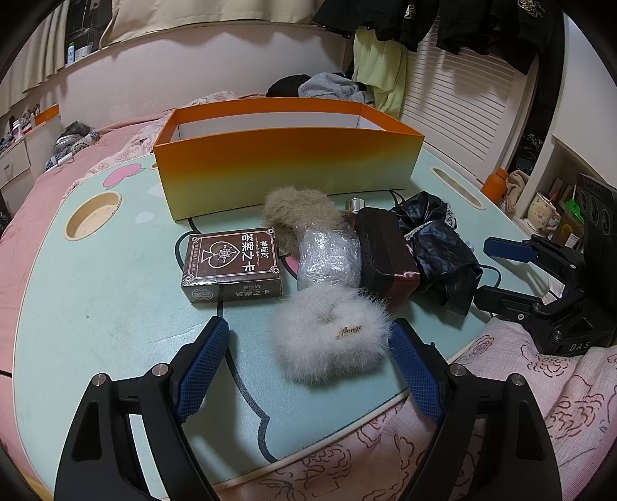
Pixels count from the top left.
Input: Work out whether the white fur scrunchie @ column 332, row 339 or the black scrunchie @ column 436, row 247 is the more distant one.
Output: black scrunchie
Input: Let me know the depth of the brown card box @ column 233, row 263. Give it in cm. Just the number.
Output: 12.4
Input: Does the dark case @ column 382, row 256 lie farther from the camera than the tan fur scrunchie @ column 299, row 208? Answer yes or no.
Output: no
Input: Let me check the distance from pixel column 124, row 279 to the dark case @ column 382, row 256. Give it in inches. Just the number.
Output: 6.6
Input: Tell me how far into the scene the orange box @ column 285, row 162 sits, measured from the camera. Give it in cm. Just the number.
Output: 17.2
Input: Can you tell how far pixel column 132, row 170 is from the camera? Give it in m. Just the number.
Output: 0.234
